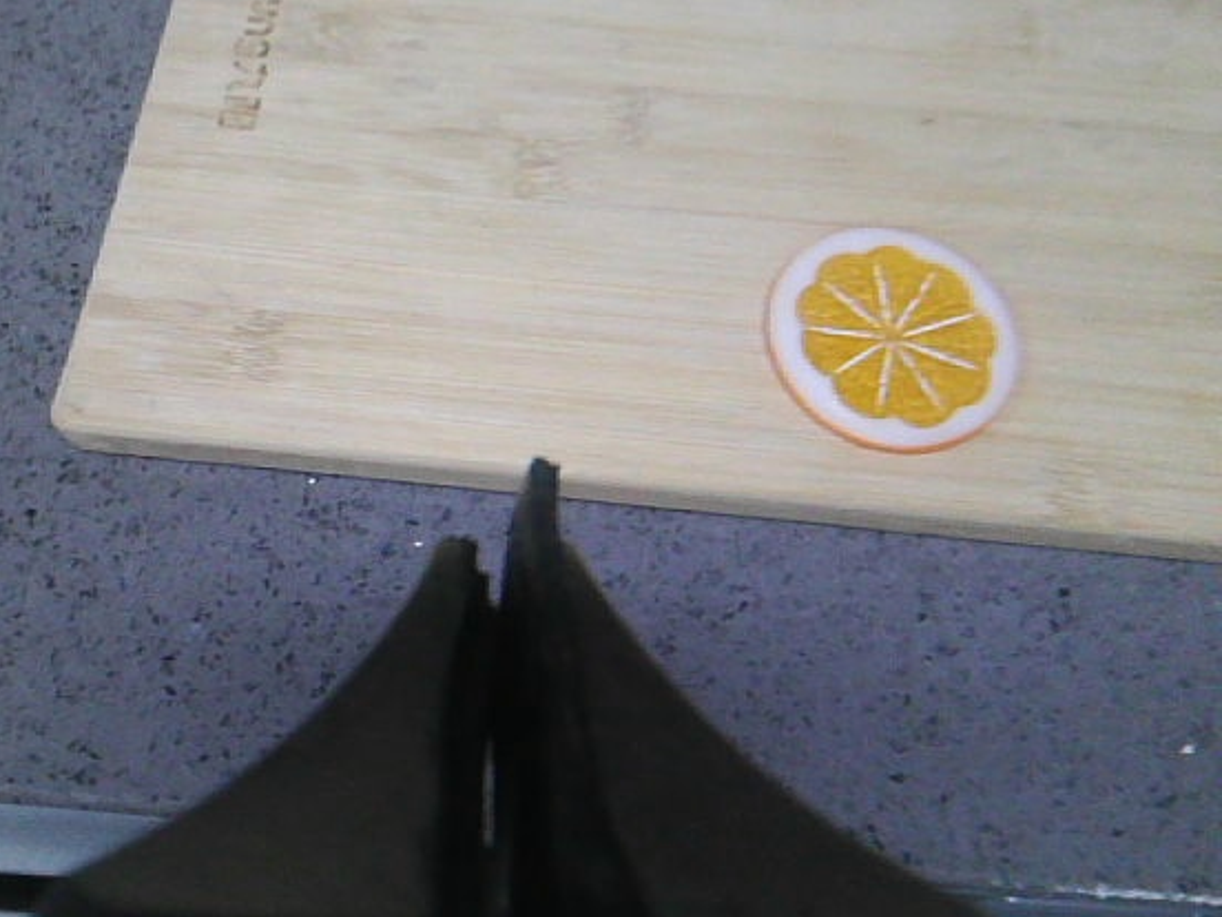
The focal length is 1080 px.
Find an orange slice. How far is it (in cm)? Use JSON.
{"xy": [895, 346], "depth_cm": 25.7}
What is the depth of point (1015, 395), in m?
0.26
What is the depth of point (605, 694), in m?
0.09
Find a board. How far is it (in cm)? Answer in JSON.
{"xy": [481, 167], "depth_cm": 28.3}
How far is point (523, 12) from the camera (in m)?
0.30
